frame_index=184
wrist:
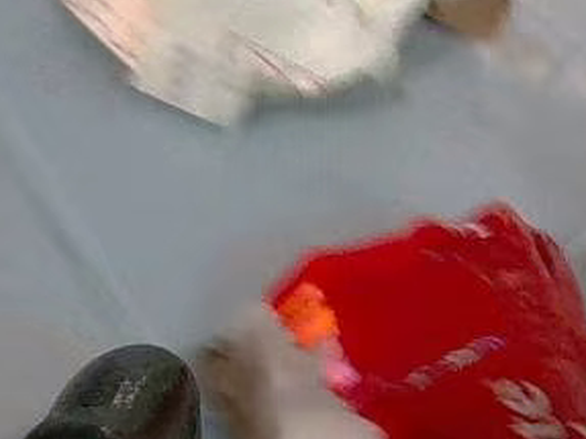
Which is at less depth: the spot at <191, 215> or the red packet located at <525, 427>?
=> The red packet located at <525, 427>.
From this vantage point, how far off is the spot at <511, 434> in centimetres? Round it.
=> 11 centimetres.
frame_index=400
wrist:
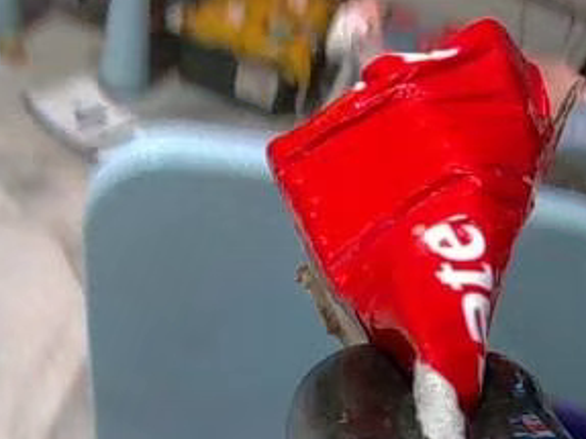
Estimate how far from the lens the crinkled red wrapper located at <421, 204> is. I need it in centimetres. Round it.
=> 9 centimetres.
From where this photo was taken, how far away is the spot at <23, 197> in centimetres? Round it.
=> 120 centimetres.
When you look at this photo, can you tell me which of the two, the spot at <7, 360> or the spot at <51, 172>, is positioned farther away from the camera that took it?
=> The spot at <51, 172>.
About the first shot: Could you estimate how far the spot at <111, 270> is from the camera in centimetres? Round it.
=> 16 centimetres.
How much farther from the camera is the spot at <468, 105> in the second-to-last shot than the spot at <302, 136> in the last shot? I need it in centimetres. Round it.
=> 14 centimetres.
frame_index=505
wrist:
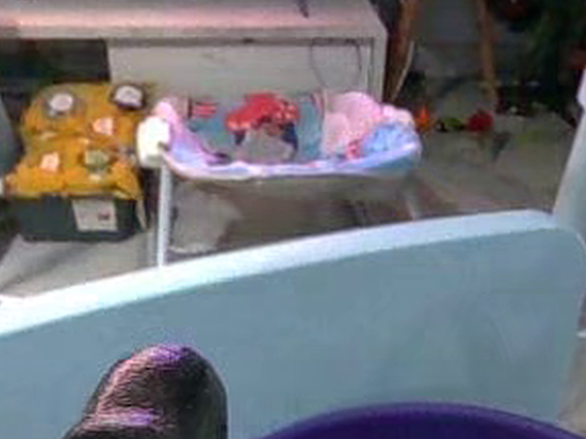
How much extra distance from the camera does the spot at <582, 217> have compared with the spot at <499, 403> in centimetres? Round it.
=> 68 centimetres.
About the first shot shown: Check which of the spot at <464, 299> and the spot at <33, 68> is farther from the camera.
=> The spot at <33, 68>.
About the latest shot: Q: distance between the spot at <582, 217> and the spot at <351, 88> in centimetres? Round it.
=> 71 centimetres.
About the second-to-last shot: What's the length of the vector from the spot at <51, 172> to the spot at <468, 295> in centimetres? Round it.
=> 123 centimetres.
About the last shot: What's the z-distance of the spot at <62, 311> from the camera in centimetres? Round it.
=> 38 centimetres.
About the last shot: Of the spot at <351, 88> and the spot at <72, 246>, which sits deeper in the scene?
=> The spot at <351, 88>.
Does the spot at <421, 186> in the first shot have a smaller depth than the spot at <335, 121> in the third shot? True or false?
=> True.
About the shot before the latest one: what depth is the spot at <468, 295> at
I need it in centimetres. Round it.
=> 8 centimetres.
